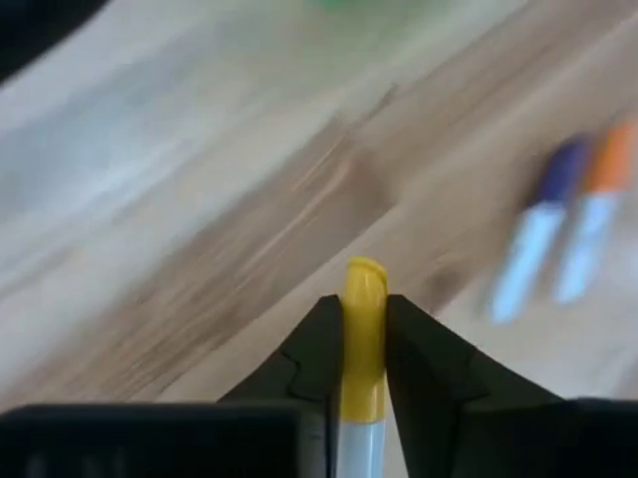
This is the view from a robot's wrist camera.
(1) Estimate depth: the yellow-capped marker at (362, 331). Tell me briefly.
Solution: Looks like 9.8 centimetres.
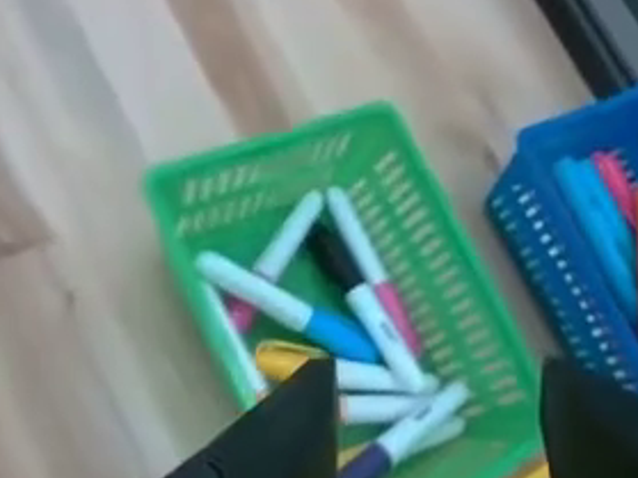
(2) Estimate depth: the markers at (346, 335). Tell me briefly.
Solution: Looks like 31.1 centimetres.
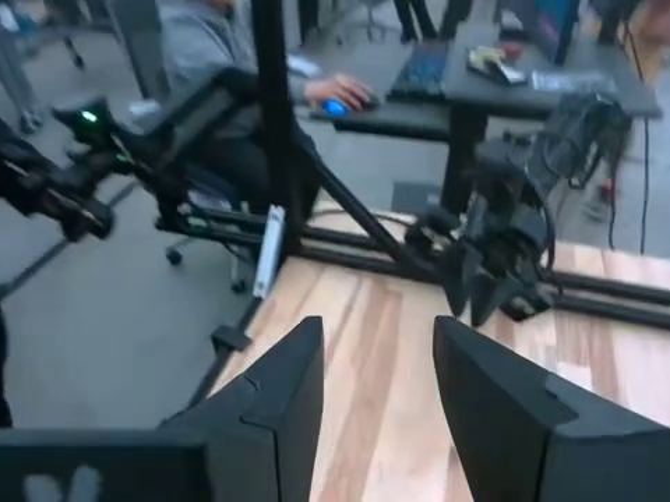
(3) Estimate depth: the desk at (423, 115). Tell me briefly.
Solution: Looks like 111.0 centimetres.
